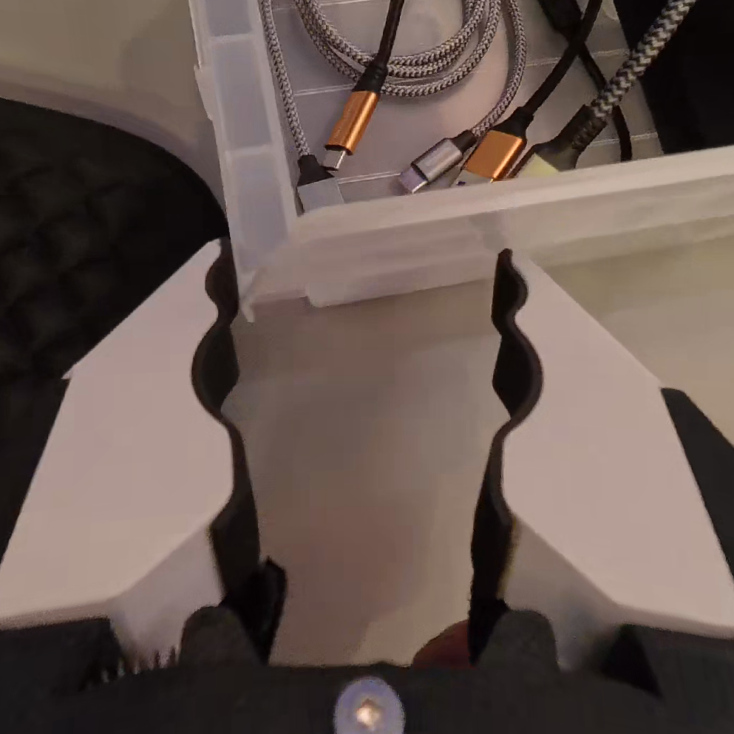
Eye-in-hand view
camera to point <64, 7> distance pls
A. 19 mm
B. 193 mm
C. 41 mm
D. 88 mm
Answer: B
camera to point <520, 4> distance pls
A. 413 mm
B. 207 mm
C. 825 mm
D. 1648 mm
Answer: B
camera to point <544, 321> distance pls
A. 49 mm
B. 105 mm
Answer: B
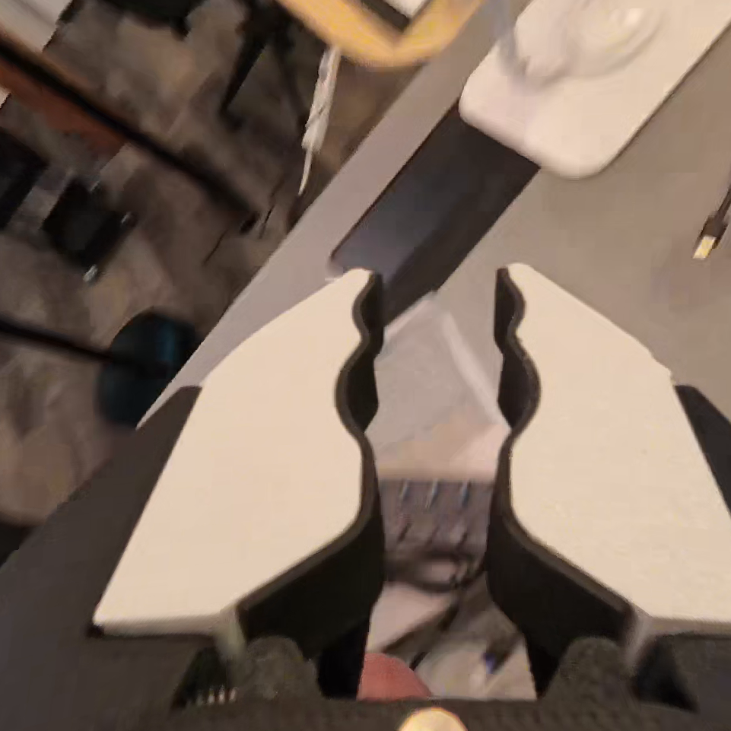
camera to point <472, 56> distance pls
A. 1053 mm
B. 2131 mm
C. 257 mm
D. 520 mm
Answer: D
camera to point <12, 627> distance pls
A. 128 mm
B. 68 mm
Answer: B
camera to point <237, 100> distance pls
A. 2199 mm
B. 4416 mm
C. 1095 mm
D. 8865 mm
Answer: A
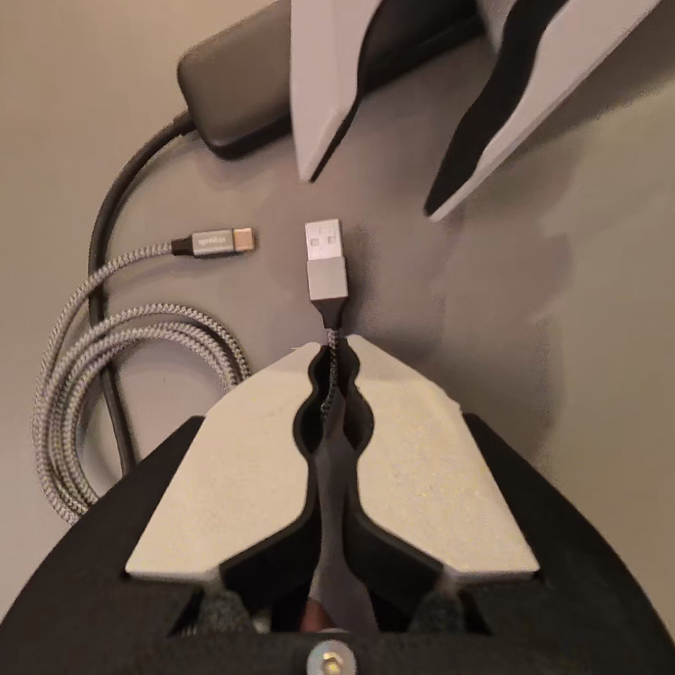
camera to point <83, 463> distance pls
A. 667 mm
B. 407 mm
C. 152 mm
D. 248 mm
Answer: C
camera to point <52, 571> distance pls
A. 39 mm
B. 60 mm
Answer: B
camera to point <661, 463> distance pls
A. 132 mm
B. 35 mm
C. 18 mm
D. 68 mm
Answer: A
